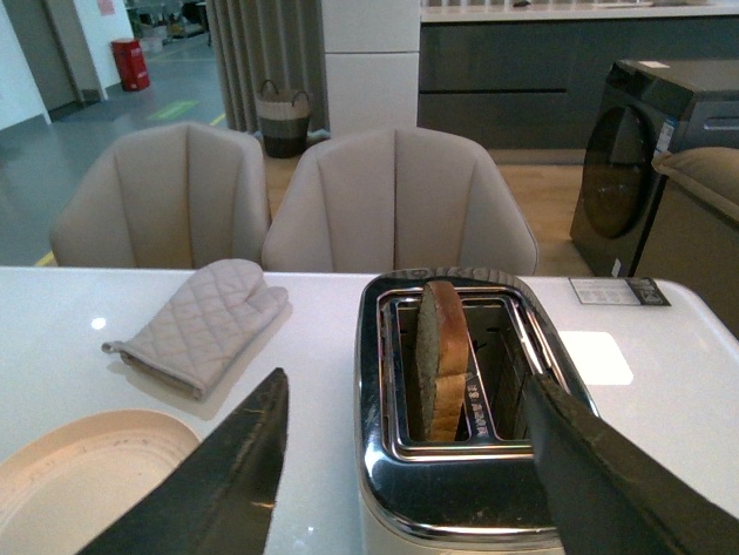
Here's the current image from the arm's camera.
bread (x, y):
(441,360)
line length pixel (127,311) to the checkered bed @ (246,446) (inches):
not in this picture
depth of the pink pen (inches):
not in this picture
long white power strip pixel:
not visible
